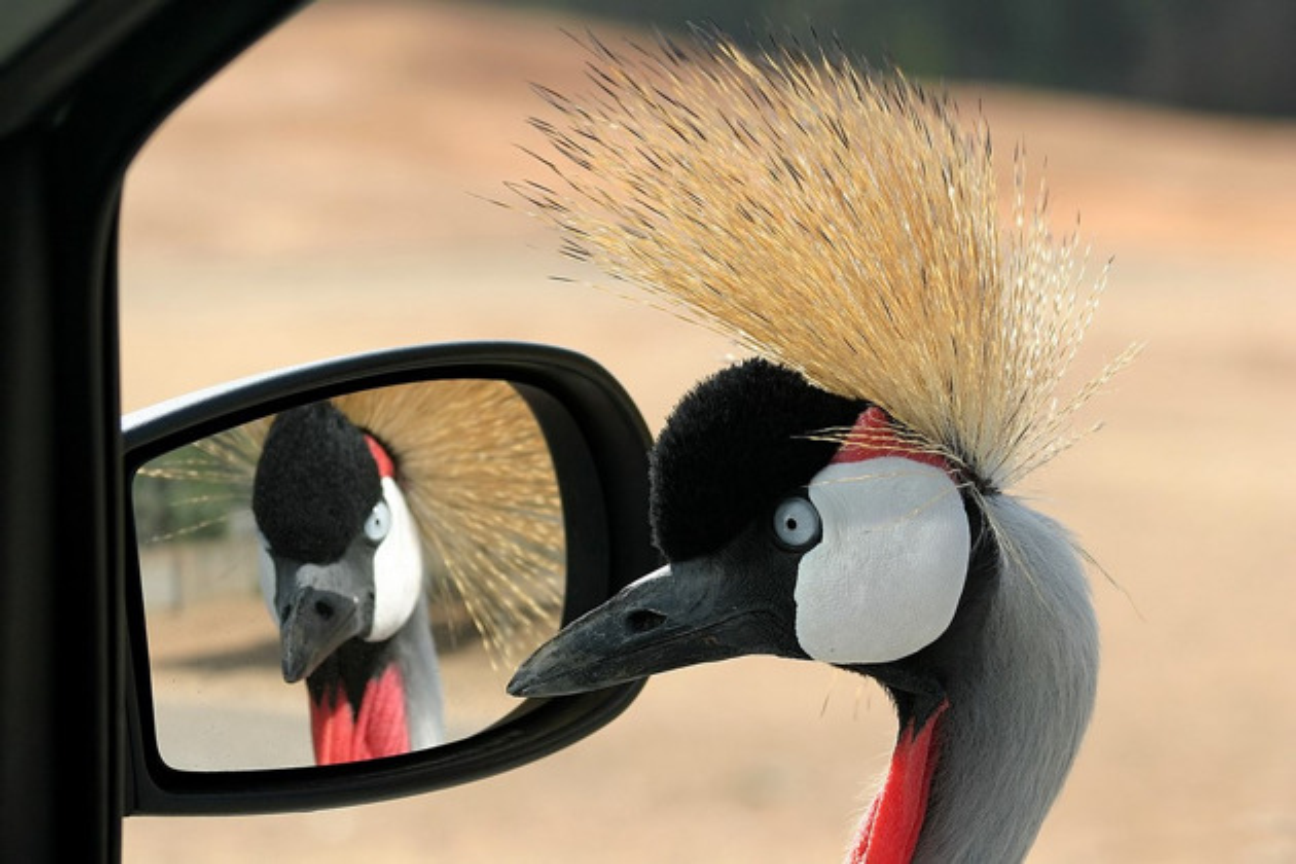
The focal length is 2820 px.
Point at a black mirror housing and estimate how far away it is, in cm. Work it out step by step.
Position in the image: (593, 566)
Edges: (124, 809), (626, 398)
Apparent span = √((626 − 124)² + (809 − 398)²) = 649 px
True span ≈ 18.8 cm
Distance = focal length × true span / apparent span = 2820 × 18.8 / 649 = 81.7 cm
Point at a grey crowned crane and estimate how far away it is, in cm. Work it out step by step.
Position in the image: (844, 418)
Edges: (714, 36), (992, 856)
Apparent span = √((992 − 714)² + (856 − 36)²) = 866 px
True span ≈ 22.8 cm
Distance = focal length × true span / apparent span = 2820 × 22.8 / 866 = 74.2 cm
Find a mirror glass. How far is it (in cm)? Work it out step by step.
Position in the image: (346, 574)
Edges: (153, 681), (552, 463)
Apparent span = √((552 − 153)² + (681 − 463)²) = 455 px
True span ≈ 12.4 cm
Distance = focal length × true span / apparent span = 2820 × 12.4 / 455 = 76.9 cm
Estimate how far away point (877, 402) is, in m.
0.730
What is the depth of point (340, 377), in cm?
76.1
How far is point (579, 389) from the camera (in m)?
0.852
